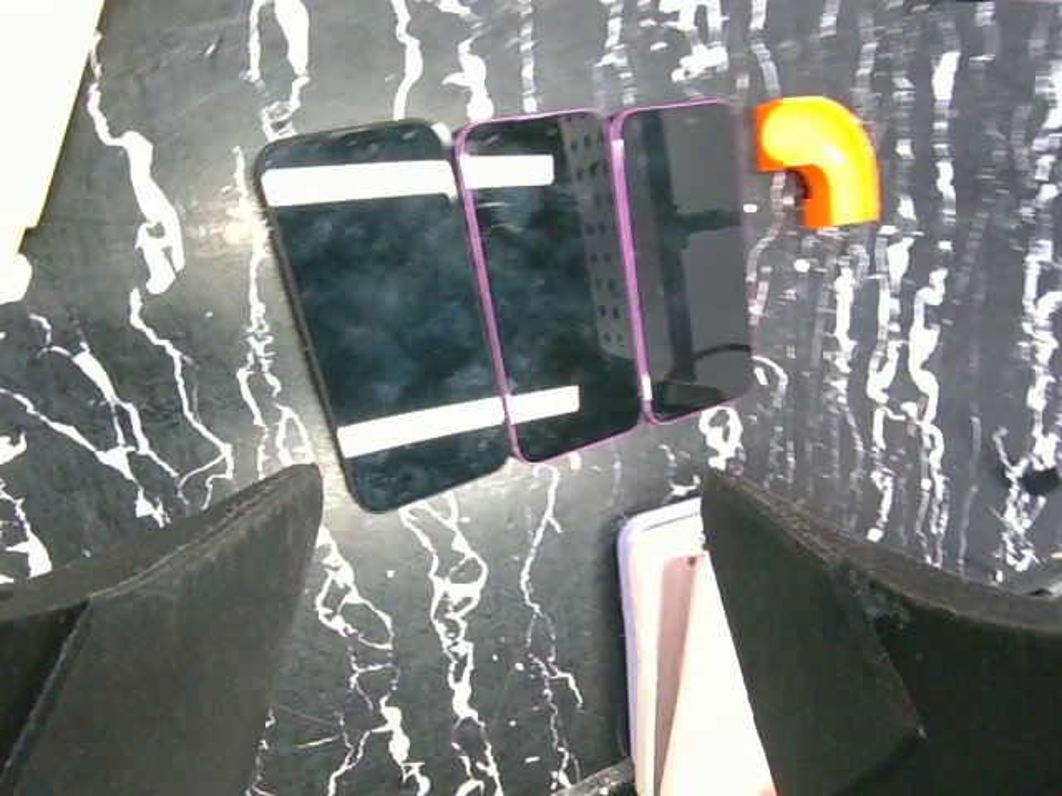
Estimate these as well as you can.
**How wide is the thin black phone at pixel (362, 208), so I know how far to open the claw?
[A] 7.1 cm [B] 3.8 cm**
A

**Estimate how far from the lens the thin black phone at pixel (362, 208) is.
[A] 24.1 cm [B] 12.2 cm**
A

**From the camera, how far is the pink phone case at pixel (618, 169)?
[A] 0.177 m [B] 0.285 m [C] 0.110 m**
B

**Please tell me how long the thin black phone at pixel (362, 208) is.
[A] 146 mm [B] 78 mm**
A

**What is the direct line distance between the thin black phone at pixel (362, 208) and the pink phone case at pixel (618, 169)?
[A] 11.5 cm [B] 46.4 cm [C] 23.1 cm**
A

